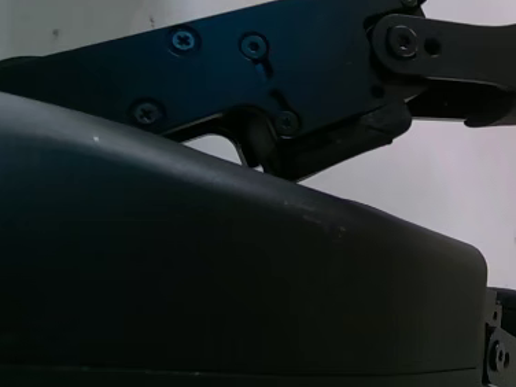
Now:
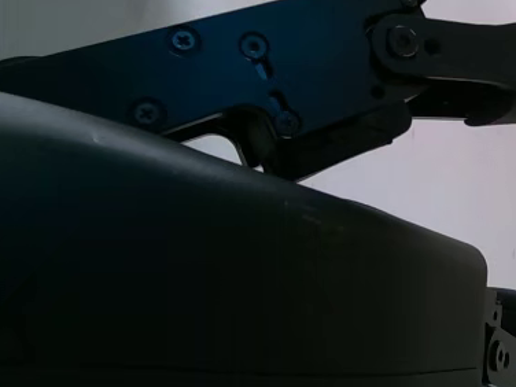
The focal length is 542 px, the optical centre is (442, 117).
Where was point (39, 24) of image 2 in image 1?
[44, 1]
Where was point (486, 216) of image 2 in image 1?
[486, 201]
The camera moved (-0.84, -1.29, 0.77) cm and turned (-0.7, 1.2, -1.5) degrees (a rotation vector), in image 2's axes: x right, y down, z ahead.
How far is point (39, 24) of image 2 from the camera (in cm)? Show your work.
In image 1: (44, 1)
Lens distortion: too large to triangulate
Depth ≈ 13.8 cm
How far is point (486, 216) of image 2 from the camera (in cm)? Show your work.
In image 1: (486, 201)
Lens distortion: small
With the camera's turn undone = (486, 201) rotated by (0.7, -1.2, 1.5) degrees = (472, 195)
Parallax in y = 195 - 216 = -21 px
Pixels from centre = 195 - 117 = 78 px
Depth = (focal length * move down - pixels from centre * move ahead) / parallax = (542 * (-1.29) - 78 * 0.77) / (-21) = (-699.18 - 60.06) / (-21) = -759.24 / (-21) = 36.2 cm
